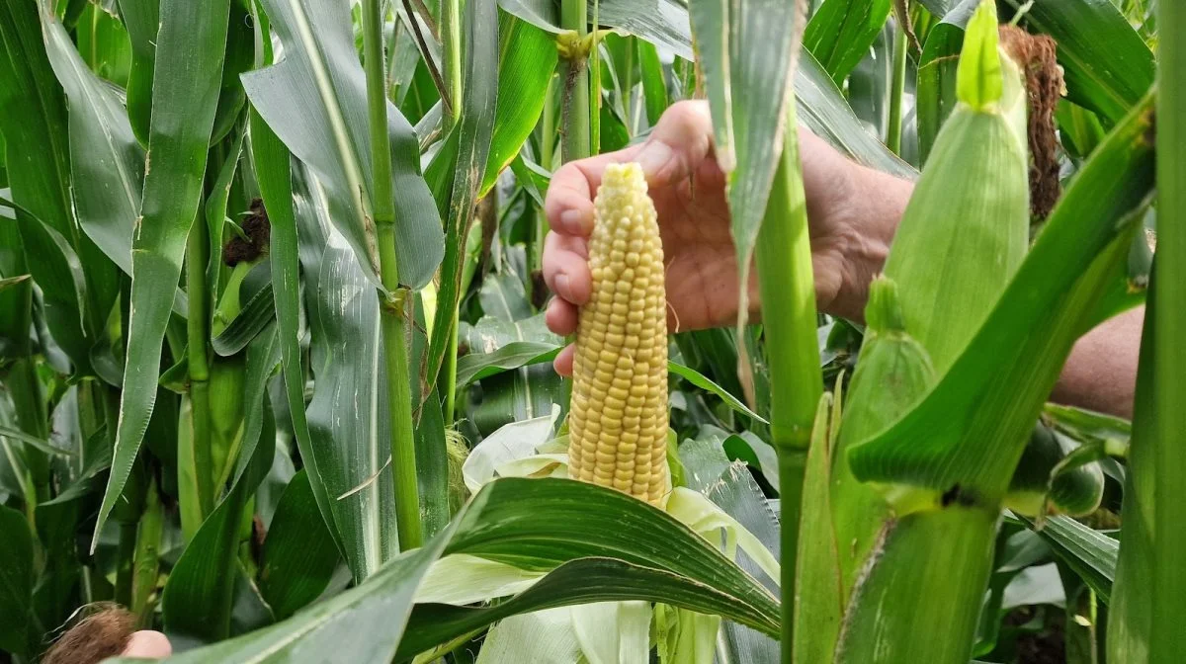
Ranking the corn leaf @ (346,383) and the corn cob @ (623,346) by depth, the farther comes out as the corn leaf.
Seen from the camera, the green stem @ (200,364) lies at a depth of 93.5 centimeters.
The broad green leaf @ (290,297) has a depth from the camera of 79.7 centimeters.
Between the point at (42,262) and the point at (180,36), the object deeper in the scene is the point at (42,262).
